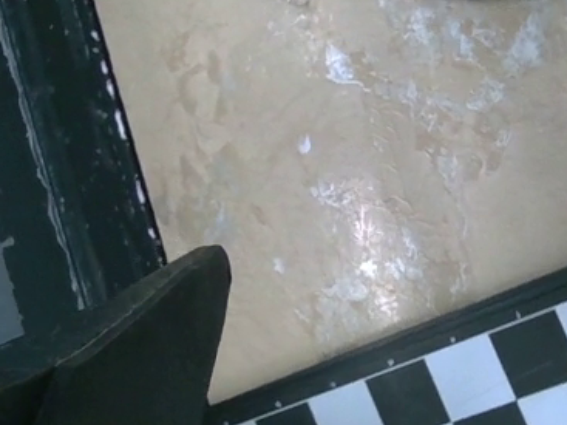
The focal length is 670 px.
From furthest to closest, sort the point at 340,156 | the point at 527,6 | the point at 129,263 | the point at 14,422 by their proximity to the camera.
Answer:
the point at 129,263
the point at 340,156
the point at 527,6
the point at 14,422

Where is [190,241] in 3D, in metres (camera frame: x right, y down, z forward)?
(-0.053, 0.017, 0.418)

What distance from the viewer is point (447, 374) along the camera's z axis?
335mm

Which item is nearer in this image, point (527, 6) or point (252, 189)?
point (527, 6)

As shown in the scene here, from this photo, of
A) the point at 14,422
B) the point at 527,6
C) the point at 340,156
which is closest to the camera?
the point at 14,422

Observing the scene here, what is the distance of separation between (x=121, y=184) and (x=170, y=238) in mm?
46

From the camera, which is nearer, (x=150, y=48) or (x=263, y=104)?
(x=263, y=104)

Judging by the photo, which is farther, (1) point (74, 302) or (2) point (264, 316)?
(1) point (74, 302)

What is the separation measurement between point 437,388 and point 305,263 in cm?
10.2

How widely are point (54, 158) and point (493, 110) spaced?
0.906 ft

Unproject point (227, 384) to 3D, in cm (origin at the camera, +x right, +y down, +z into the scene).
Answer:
(-3.1, 10.2, 41.6)

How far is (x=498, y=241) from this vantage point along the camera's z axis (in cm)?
33.7

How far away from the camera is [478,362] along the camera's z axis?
0.327m

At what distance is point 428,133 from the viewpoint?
13.69 inches

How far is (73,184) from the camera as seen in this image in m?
0.446

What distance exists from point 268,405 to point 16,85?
0.845ft

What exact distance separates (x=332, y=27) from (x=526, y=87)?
111mm

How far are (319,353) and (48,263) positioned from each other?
0.613 feet

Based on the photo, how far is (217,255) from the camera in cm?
14.3

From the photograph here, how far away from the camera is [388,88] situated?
1.166 feet

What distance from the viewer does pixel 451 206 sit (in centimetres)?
34.6

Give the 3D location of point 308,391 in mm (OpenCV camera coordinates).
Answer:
(14, 96, 371)

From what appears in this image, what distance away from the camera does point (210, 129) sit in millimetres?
406
